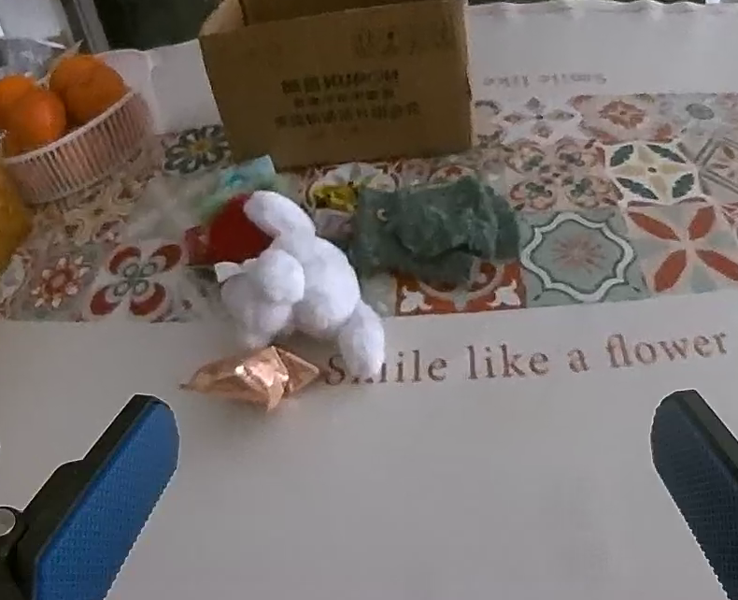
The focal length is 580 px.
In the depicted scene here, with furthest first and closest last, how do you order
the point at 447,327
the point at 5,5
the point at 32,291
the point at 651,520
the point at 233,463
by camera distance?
1. the point at 5,5
2. the point at 32,291
3. the point at 447,327
4. the point at 233,463
5. the point at 651,520

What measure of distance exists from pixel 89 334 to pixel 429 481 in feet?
1.00

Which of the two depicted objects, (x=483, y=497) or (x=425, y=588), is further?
(x=483, y=497)

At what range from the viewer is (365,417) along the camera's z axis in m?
0.36

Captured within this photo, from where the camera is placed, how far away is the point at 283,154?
0.53m

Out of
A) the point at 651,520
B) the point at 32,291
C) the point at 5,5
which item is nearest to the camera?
the point at 651,520

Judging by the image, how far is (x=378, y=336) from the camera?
368 millimetres

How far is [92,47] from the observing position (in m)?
1.72

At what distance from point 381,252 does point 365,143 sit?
0.479ft

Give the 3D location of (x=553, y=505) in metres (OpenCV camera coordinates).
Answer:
(0.101, 0.118, 0.299)

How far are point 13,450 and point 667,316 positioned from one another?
495mm

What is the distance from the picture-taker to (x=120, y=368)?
417 millimetres

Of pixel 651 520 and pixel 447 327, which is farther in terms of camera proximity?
pixel 447 327

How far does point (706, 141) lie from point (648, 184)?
0.10 metres

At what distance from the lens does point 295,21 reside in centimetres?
42.7

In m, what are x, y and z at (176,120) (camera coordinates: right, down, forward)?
(-0.245, -0.218, 0.667)

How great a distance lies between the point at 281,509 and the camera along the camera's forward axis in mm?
326

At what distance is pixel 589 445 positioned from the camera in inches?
12.51

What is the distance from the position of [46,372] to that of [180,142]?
32.0 cm

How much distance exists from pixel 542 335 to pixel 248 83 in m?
0.32

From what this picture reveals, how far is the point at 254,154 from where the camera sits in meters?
0.53

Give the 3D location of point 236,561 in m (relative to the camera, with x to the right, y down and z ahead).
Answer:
(-0.078, 0.153, 0.306)

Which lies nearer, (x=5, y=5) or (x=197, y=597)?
(x=197, y=597)
